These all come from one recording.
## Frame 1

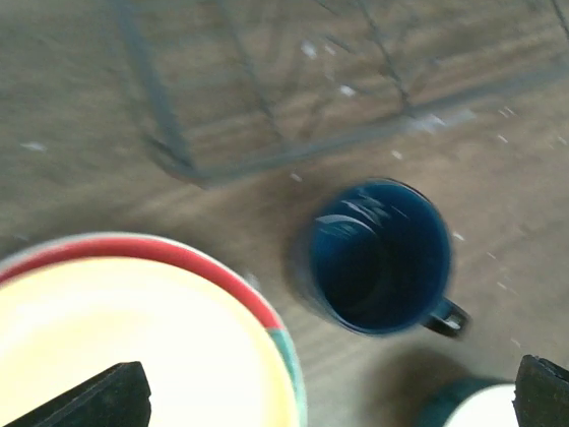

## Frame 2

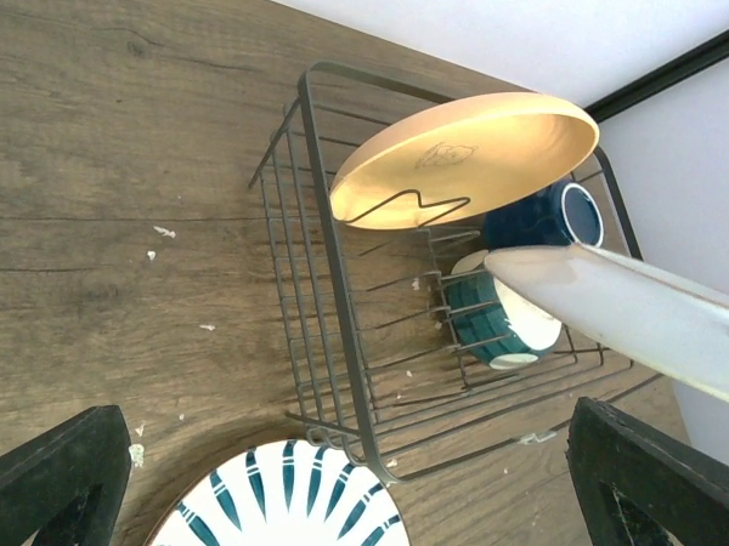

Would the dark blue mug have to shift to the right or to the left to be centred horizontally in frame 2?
Left
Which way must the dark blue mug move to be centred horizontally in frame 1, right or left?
Left
